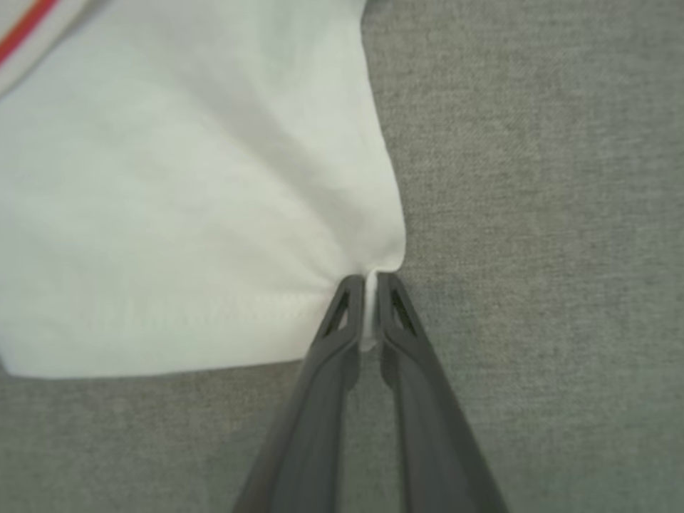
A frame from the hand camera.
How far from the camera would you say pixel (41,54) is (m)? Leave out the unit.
0.088
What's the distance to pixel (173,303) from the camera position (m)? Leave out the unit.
0.093
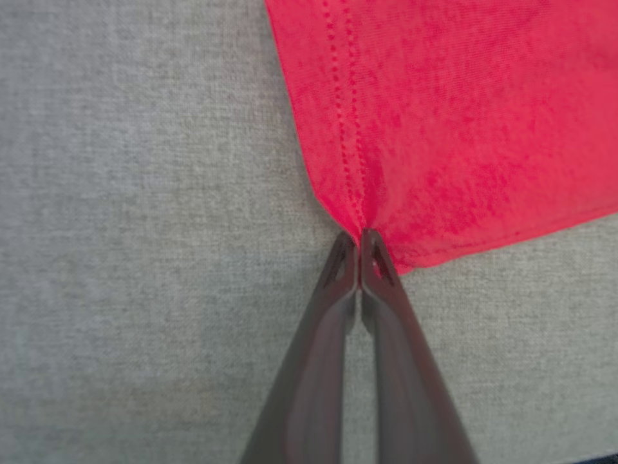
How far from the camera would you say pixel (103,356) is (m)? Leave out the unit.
0.097
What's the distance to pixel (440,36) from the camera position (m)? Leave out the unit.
0.087
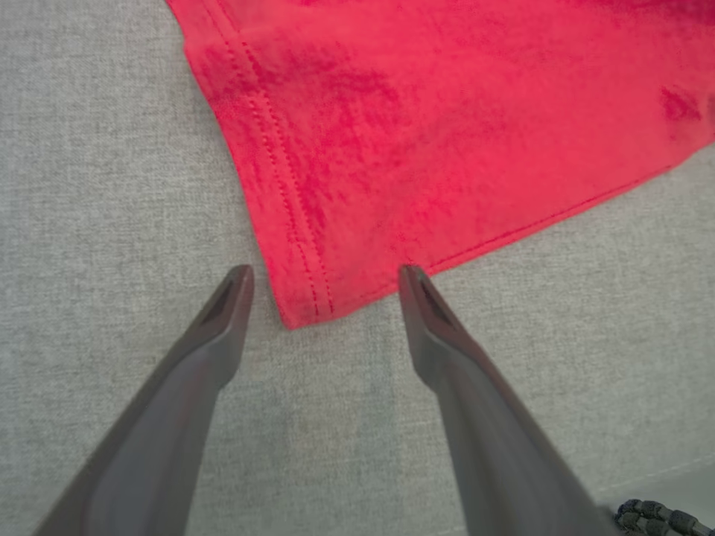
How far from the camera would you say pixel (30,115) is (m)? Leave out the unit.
0.107
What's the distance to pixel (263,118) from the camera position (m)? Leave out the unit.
0.114
